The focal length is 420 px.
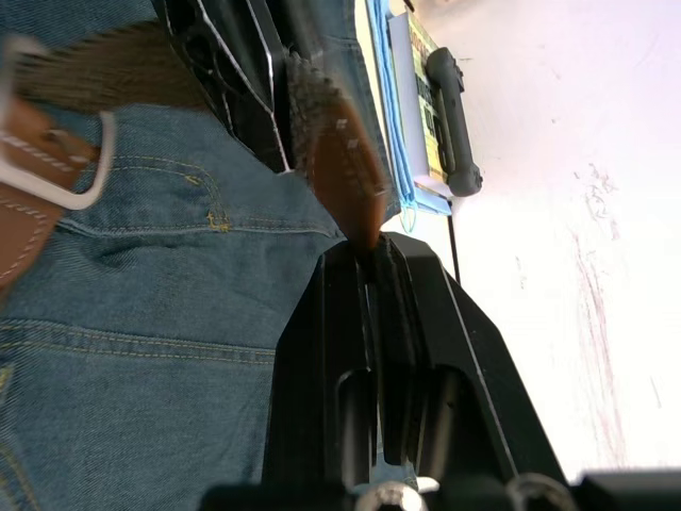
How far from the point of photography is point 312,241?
1.086 ft

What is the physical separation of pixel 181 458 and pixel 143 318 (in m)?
0.076

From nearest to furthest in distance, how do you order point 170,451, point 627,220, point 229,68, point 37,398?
point 229,68 → point 37,398 → point 170,451 → point 627,220

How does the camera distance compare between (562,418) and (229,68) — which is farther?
(562,418)

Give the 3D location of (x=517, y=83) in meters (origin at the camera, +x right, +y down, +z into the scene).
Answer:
(0.293, -0.266, 0.675)

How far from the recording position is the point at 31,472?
159mm

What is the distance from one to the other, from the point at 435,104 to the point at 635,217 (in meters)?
0.324

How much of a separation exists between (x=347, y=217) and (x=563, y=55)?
724 mm

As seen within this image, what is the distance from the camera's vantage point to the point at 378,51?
0.565m

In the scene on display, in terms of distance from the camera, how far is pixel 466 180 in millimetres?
587

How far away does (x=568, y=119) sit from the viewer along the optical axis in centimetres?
63.2

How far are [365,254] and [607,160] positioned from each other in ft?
2.164

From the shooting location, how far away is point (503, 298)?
655mm

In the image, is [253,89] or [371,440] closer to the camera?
[371,440]

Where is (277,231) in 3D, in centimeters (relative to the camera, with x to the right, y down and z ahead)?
(-4.5, -1.2, 31.2)

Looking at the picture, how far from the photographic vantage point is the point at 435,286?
7.0 centimetres

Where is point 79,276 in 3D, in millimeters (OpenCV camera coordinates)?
(-114, 13, 184)

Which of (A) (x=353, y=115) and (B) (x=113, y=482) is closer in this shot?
(A) (x=353, y=115)

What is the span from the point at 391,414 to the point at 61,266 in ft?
0.561

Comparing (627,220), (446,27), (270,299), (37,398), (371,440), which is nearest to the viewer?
(371,440)

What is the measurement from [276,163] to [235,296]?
17.4 centimetres

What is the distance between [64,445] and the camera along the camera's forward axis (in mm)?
170

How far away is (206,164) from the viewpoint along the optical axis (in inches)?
10.35
